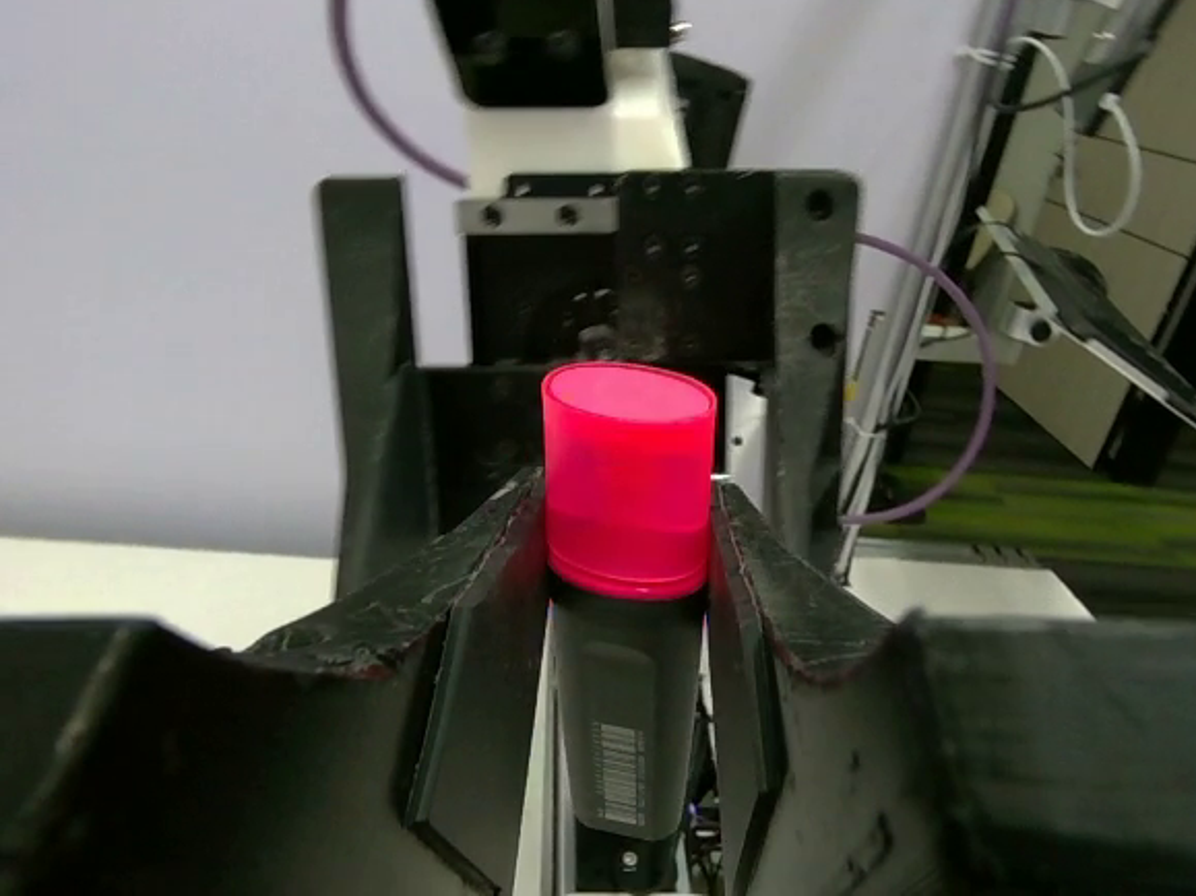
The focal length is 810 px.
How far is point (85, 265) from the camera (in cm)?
69.2
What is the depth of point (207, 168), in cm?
66.8
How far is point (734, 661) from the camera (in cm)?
9.8
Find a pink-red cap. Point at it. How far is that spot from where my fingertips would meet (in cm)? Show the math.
Where the fingertips would meet: pixel (628, 498), depth ~ 14.9 cm
Pink-red cap: pixel (631, 430), depth ~ 11.3 cm
Ahead = object depth - fingertip depth = 11.3 - 14.9 = -3.6 cm
Right of the fingertips ~ 0.2 cm
Down from the fingertips ~ -1.3 cm
Total distance = sqrt(ahead**2 + right**2 + down**2) = sqrt((-3.6)**2 + 0.2**2 + (-1.3)**2) = 3.8 cm
